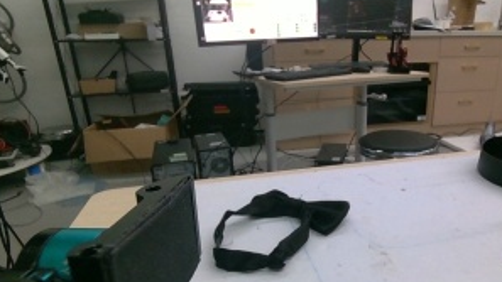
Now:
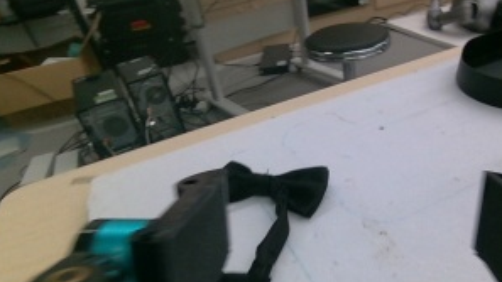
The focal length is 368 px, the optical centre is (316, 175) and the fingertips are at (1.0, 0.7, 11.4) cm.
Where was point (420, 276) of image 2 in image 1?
out of view
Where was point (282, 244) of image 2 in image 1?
[300, 246]
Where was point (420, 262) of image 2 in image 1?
[409, 275]
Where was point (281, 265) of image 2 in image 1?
[295, 260]
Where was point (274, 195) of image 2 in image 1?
[302, 214]
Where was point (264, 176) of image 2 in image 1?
[298, 200]
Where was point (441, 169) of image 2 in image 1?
[446, 222]
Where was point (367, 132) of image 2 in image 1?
[390, 190]
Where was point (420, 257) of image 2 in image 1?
[410, 272]
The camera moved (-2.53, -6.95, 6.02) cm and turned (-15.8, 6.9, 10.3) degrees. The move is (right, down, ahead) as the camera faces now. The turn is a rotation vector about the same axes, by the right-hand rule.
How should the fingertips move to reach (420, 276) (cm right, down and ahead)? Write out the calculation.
In image 1: out of view, so can't triangulate
Depth by eye ≈ 22.7 cm
Right of the camera = (x − centre x) × depth / focal length = (420 − 316) × 22.7 / 368 = 6.4 cm
Down from the camera = (y − centre y) × depth / focal length = (276 − 175) × 22.7 / 368 = 6.2 cm
Offset = (right, down, depth) − fingertips = (6.4, 6.2, 22.7) − (1.0, 0.7, 11.4) = (5.4, 5.5, 11.3) cm
Between the fingers? no
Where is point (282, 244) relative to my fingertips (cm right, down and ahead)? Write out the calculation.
In image 1: (300, 246)
Lens distortion: small
Corrected for the turn = (300, 246) rotated by (15.8, -6.9, -10.3) degrees = (260, 150)
Shift in y = 150 − 244 = -94 px
Pixels from centre = 150 − 175 = -25 px
Depth = (focal length × move down − pixels from centre × move ahead) / shift = (368 × (-6.95) − (-25) × 6.02) / (-94) = (-2557.6 − (-150.5)) / (-94) = -2407.1 / (-94) = 25.6 cm
Right of the camera = (x − centre x) × depth / focal length = (282 − 316) × 25.6 / 368 = -2.4 cm
Down from the camera = (y − centre y) × depth / focal length = (244 − 175) × 25.6 / 368 = 4.8 cm
Offset = (right, down, depth) − fingertips = (-2.4, 4.8, 25.6) − (1.0, 0.7, 11.4) = (-3.4, 4.1, 14.2) cm
Between the fingers? no
